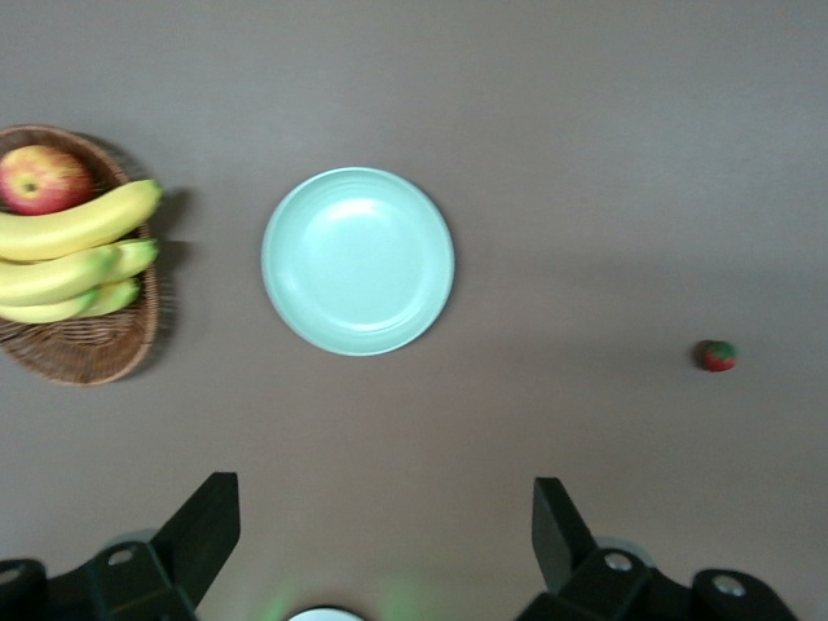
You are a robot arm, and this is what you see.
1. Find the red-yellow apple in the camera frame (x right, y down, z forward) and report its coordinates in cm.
-35.5, -12.9, 47.2
